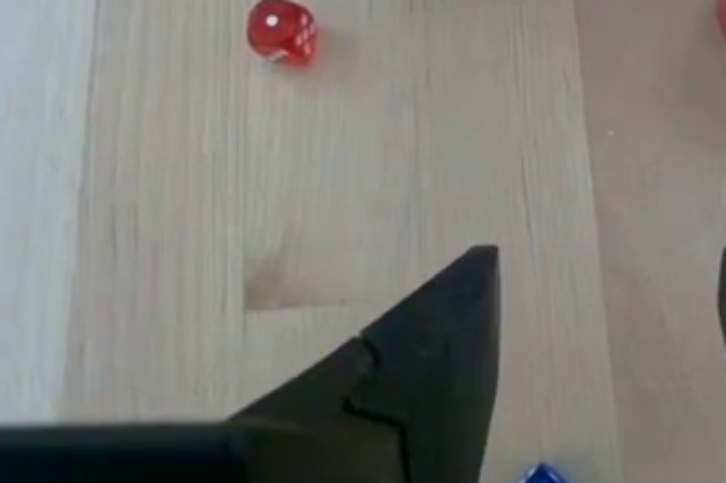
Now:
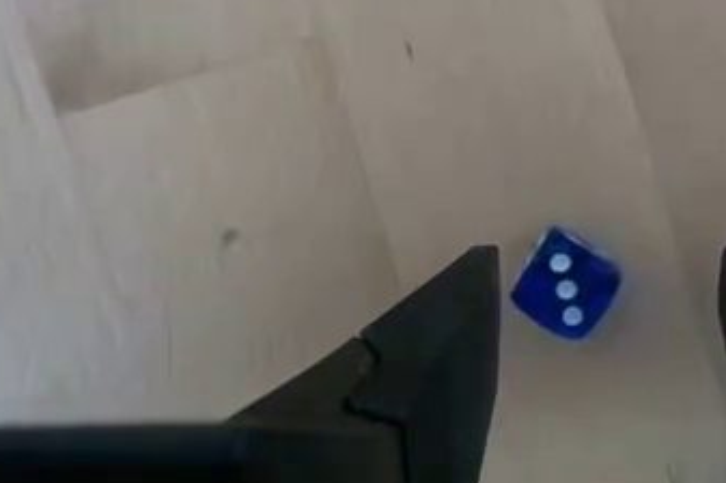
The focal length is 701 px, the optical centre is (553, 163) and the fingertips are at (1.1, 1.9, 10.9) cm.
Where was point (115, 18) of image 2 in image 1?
[297, 256]
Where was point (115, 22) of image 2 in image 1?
[297, 259]
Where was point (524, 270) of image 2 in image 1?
out of view
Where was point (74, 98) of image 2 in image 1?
[259, 301]
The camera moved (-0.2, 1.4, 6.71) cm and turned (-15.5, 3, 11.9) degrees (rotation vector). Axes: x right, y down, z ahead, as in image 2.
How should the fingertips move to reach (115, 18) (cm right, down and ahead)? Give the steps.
Same point in image 1: (297, 256)
Lens distortion: small
With the camera's turn undone = (297, 256) rotated by (15.5, -3, -11.9) degrees = (263, 122)
Parallax in x = 263 − 115 = 148 px
Pixels from centre = 263 − 553 = -290 px
Depth = (focal length × move right − pixels from centre × move ahead) / parallax = (701 × (-0.2) − (-290) × 6.71) / 148 = (-140.2 − (-1945.9)) / 148 = 1805.7 / 148 = 12.2 cm
Right of the camera = (x − centre x) × depth / focal length = (115 − 553) × 12.2 / 701 = -7.6 cm
Down from the camera = (y − centre y) × depth / focal length = (18 − 163) × 12.2 / 701 = -2.5 cm
From the fingertips = (right, down, depth) − fingertips = (-7.6, -2.5, 12.2) − (1.1, 1.9, 10.9) = (-8.7, -4.4, 1.3) cm
Would the fingertips close on that exact spot? no
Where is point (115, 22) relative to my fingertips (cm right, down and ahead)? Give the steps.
Same point in image 1: (297, 259)
Lens distortion: small
With the camera's turn undone = (297, 259) rotated by (15.5, -3, -11.9) degrees = (264, 125)
Parallax in x = 264 − 115 = 149 px
Pixels from centre = 264 − 553 = -289 px
Depth = (focal length × move right − pixels from centre × move ahead) / parallax = (701 × (-0.2) − (-289) × 6.71) / 149 = (-140.2 − (-1939.19)) / 149 = 1798.99 / 149 = 12.1 cm
Right of the camera ≈ -7.7 cm
Down from the camera ≈ -2.5 cm
From the fingertips = (right, down, depth) − fingertips = (-7.7, -2.5, 12.1) − (1.1, 1.9, 10.9) = (-8.8, -4.4, 1.2) cm
Would the fingertips close on that exact spot? no
